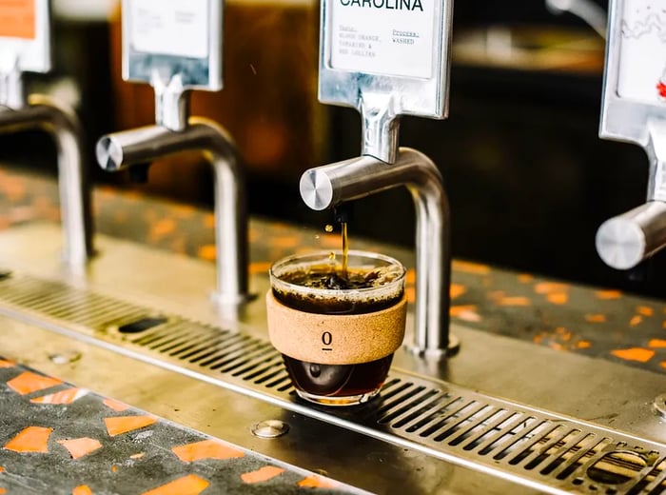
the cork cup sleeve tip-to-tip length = 0.086 meters.
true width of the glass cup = 0.087 meters.
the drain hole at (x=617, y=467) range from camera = 0.885 meters.
